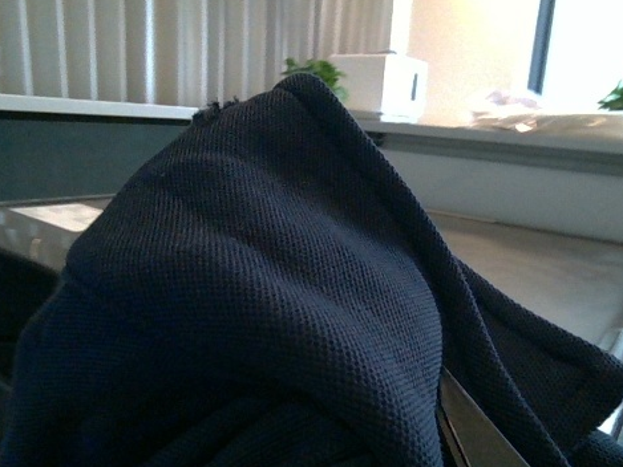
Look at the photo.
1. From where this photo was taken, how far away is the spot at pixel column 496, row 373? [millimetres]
97 mm
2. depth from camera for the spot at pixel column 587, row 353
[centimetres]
11.1 cm
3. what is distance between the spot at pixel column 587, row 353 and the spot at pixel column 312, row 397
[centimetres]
7.2 cm
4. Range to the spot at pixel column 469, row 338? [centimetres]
10.1 cm
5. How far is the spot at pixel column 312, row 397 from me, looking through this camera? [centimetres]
7.3 cm
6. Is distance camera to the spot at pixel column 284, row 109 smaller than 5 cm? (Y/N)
N
